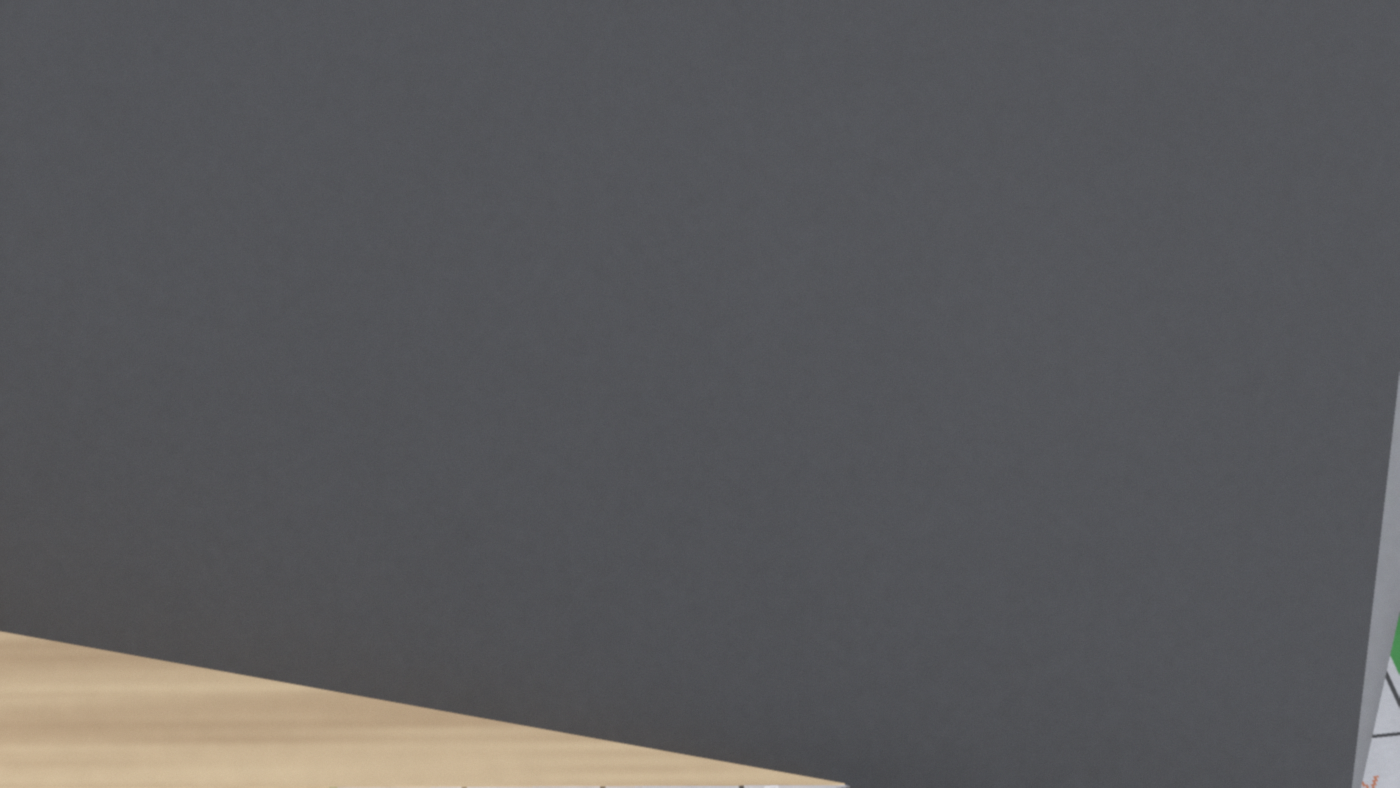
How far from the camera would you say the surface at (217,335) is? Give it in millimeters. 482
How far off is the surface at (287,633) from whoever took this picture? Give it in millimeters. 508
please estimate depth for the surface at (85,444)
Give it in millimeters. 499
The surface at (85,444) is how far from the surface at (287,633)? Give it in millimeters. 39
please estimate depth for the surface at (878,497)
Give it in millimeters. 465
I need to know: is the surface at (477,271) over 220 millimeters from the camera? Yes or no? yes
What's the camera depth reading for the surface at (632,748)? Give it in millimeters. 500
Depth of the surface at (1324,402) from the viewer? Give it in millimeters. 438
